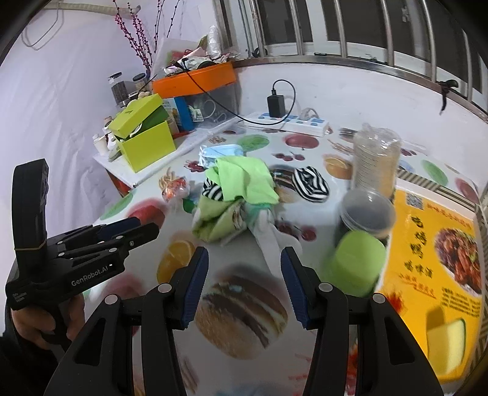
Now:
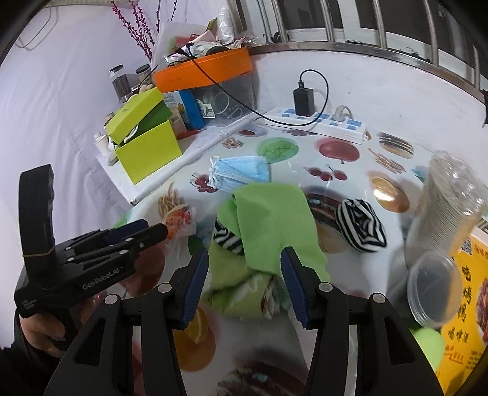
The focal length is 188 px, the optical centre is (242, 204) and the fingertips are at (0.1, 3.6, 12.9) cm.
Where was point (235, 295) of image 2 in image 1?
[216, 222]
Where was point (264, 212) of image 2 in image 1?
[238, 171]
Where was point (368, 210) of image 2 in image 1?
[314, 171]
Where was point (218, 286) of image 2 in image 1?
[205, 218]
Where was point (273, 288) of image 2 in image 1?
[240, 208]
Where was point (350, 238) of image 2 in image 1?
[301, 191]
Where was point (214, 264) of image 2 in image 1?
[202, 207]
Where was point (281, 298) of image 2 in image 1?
[248, 219]
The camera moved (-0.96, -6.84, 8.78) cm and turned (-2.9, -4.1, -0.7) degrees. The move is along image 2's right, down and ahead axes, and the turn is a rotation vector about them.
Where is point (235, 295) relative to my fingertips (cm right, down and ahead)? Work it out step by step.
Match in image 1: (216, 222)
Lens distortion: too large to triangulate
Depth ≈ 15.2 cm
Right of the camera ≈ -0.7 cm
Down from the camera ≈ 8.0 cm
Offset = (right, down, depth) − fingertips = (-0.7, 8.0, 15.2) − (0.1, 3.6, 12.9) = (-0.8, 4.4, 2.3) cm
Between the fingers? no
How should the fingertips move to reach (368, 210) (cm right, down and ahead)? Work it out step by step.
Match in image 1: (314, 171)
Lens distortion: too large to triangulate
Depth ≈ 17.1 cm
Right of the camera ≈ 13.7 cm
Down from the camera ≈ 0.6 cm
Offset = (right, down, depth) − fingertips = (13.7, 0.6, 17.1) − (0.1, 3.6, 12.9) = (13.6, -3.0, 4.2) cm
Between the fingers? no
